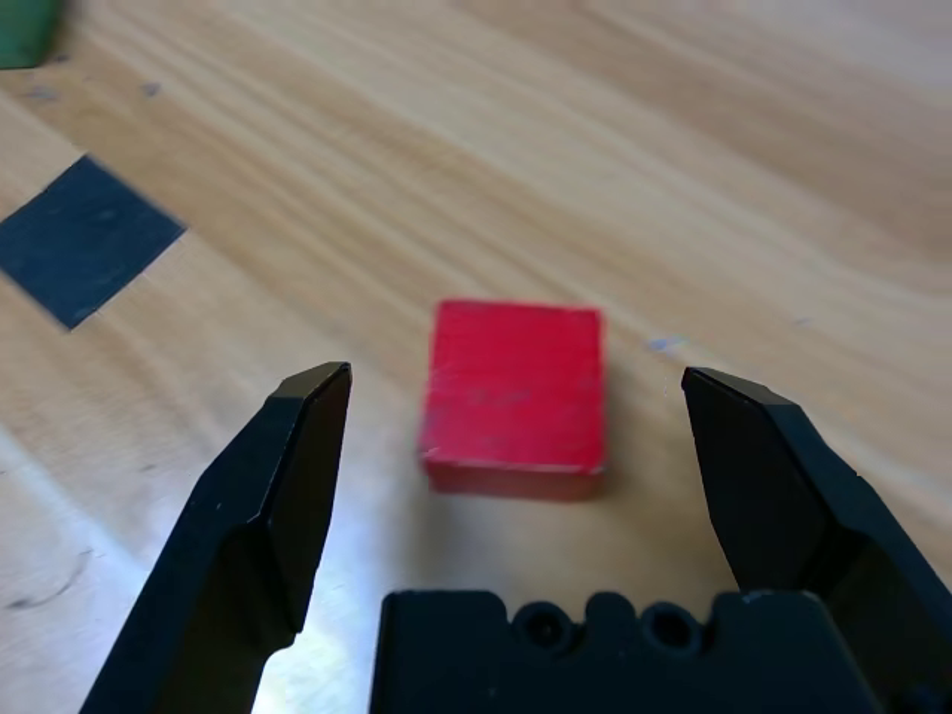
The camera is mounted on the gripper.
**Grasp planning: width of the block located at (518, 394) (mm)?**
38 millimeters

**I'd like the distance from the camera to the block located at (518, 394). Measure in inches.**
5.0 inches

